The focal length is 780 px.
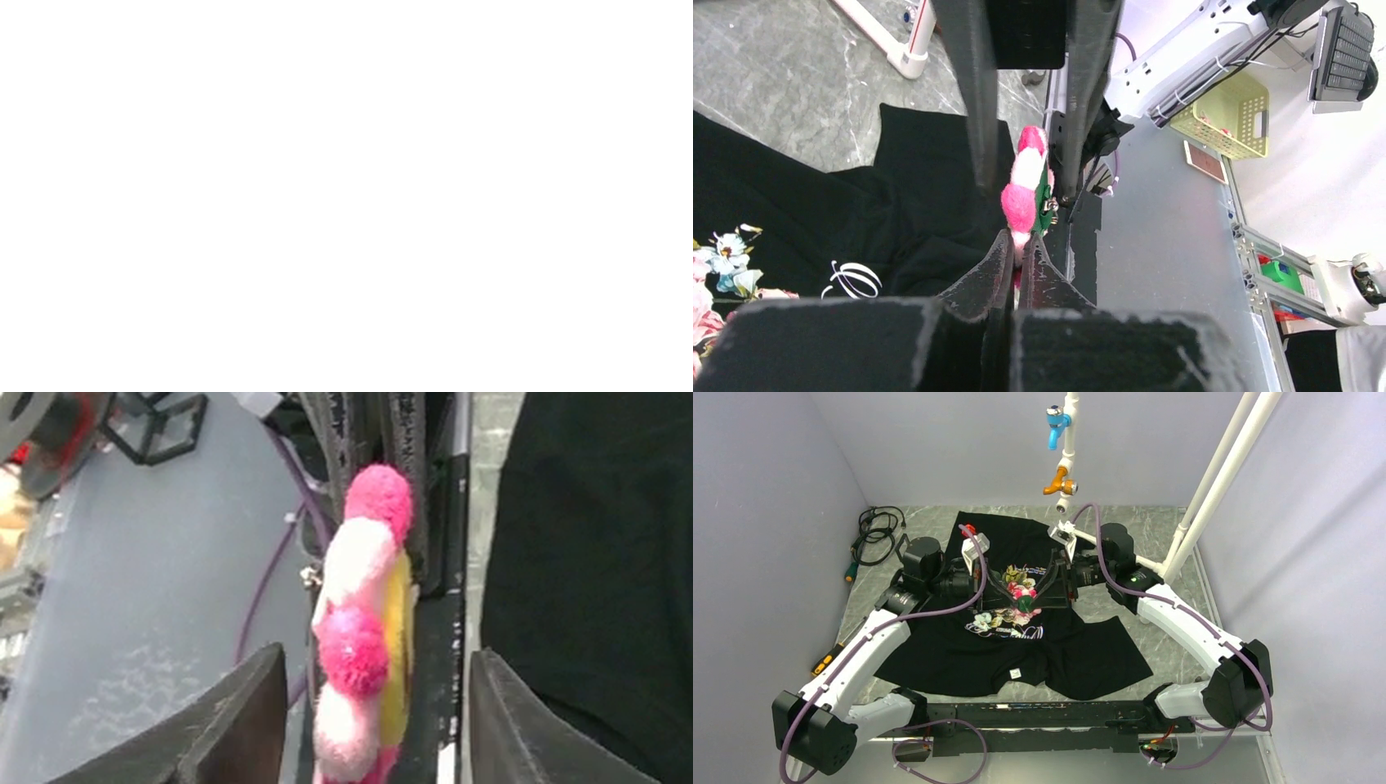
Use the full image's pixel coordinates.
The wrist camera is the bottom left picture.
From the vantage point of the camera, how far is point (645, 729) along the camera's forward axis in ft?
1.288

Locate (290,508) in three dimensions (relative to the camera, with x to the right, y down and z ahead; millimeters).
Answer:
(-46, -68, 661)

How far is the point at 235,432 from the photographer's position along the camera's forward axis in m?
0.765

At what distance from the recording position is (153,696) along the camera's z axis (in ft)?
2.156

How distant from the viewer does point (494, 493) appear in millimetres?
537

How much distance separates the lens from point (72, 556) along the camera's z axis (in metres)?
0.846

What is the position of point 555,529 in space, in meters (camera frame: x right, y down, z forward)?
(0.133, -0.037, 0.484)

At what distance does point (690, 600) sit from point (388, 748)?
0.324m

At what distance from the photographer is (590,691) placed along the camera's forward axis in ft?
1.376

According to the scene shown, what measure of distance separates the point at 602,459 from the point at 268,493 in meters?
0.308

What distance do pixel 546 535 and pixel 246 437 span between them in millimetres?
360

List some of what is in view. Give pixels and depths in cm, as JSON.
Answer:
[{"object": "brooch", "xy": [363, 627], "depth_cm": 12.3}]

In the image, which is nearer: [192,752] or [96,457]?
[192,752]

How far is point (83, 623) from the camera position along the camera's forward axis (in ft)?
2.533

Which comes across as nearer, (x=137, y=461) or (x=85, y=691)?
(x=85, y=691)

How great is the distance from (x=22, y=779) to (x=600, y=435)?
1.864 feet

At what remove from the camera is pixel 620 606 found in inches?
17.11

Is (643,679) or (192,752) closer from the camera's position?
(192,752)
